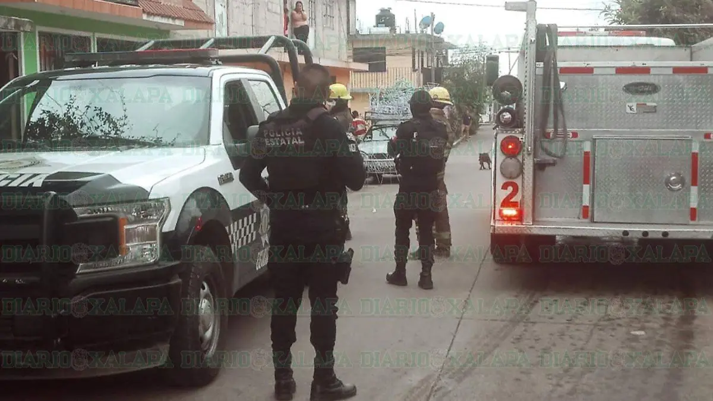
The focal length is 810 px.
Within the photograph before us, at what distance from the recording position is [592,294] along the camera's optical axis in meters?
7.57

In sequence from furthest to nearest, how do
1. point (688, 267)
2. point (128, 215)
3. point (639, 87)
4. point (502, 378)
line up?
point (688, 267), point (639, 87), point (502, 378), point (128, 215)

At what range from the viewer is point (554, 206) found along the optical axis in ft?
24.5

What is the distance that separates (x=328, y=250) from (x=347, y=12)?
33.2 m

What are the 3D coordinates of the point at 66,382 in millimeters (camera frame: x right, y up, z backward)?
(-1853, -1162, -5176)

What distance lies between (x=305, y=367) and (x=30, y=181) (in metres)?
2.19

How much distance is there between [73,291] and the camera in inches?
164

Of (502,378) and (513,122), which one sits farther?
(513,122)

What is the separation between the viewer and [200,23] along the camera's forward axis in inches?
674

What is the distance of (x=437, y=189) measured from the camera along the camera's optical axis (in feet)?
25.8

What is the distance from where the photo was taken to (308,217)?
4.67m

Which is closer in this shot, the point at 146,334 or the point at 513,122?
the point at 146,334

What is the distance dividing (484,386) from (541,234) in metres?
2.60

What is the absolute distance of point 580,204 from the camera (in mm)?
7379

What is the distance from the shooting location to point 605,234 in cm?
725

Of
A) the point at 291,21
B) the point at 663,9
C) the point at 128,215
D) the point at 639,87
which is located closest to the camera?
the point at 128,215

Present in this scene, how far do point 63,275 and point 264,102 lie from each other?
9.86 feet

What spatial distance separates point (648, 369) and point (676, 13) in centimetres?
1298

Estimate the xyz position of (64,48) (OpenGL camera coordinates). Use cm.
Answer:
(-506, 263, -1405)

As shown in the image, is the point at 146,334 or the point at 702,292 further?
the point at 702,292

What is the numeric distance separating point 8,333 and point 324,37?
93.6ft

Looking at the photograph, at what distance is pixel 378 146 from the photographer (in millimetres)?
18938

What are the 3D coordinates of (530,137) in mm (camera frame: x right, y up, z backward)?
(1557, 562, -7266)
